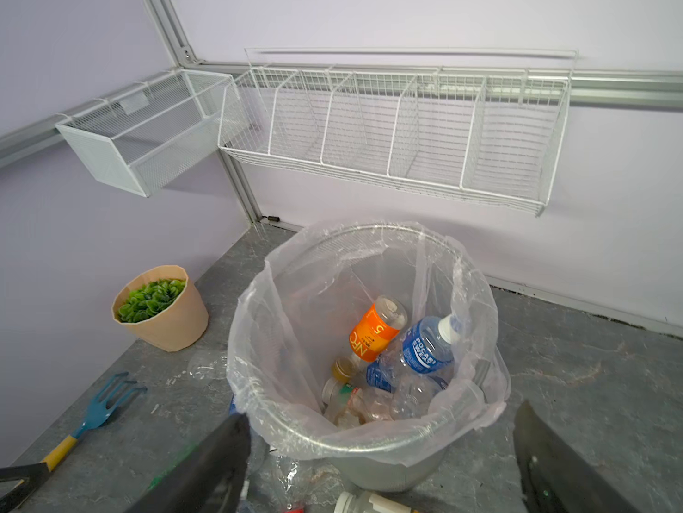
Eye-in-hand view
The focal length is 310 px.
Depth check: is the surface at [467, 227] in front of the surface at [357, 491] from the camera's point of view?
No.
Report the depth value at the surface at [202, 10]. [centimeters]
63.8 centimetres.
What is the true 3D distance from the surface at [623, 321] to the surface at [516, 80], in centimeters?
48.5 centimetres.
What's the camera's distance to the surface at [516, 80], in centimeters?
40.8 centimetres.
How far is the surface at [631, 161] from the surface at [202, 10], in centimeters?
79.9 centimetres.
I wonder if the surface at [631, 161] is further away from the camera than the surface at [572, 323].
No.
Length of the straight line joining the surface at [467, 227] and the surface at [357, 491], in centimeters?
49.2 centimetres.
